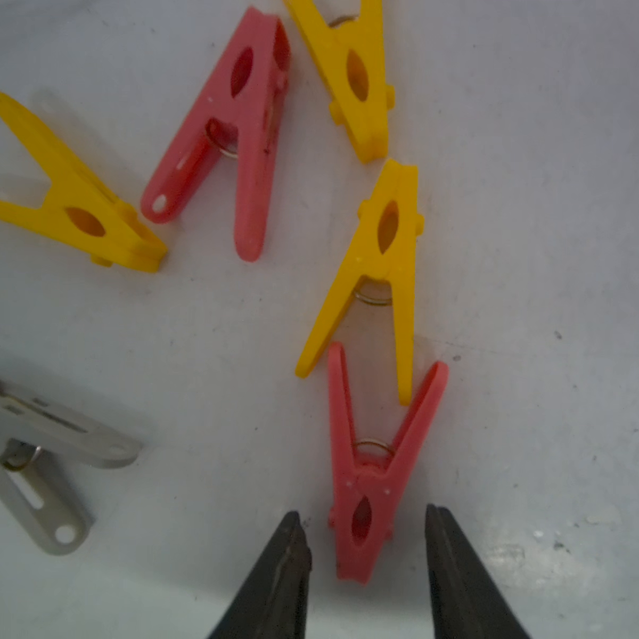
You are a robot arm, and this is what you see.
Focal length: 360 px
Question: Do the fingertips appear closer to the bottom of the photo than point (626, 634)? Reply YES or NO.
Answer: NO.

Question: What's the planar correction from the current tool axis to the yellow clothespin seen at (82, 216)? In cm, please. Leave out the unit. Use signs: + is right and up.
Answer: -6.8, 6.9

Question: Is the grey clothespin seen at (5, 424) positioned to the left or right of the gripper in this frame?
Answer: left

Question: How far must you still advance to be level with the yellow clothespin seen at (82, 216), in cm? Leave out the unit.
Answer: 2.8

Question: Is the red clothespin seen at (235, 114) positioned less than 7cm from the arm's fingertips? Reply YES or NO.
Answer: NO.

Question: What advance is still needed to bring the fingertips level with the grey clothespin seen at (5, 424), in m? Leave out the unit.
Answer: 0.008

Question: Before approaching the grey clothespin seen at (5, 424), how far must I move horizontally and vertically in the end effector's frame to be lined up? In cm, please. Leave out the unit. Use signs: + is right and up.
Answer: -9.0, 2.4

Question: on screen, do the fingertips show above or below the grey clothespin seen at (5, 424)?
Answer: Below.

